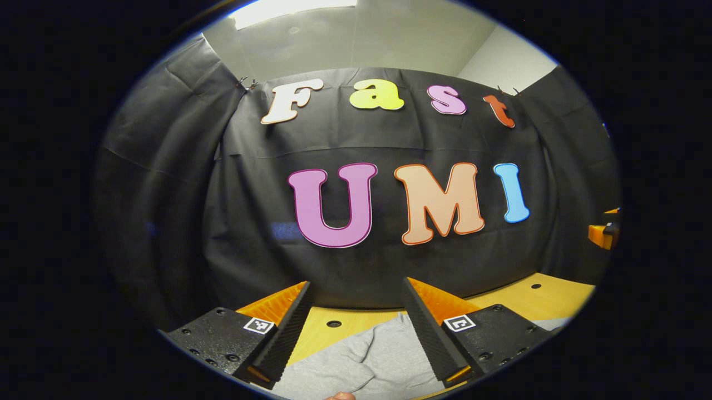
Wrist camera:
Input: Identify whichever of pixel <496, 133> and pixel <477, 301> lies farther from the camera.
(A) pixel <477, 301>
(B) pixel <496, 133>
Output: B
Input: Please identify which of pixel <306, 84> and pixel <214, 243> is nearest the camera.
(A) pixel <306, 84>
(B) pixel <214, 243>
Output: B
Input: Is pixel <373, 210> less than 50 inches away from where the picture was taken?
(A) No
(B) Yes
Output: B
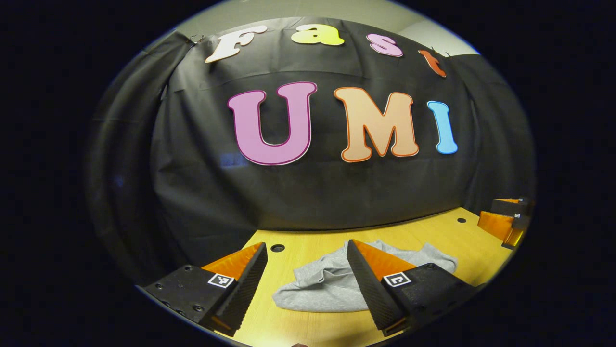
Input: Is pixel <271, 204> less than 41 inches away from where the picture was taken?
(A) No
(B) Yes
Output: B
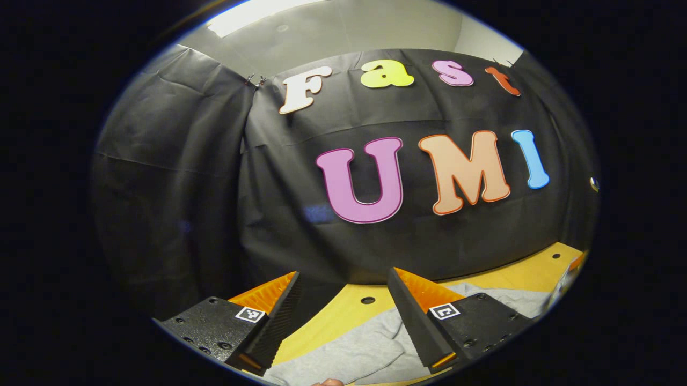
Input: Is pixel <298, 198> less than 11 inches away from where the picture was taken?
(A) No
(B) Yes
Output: A
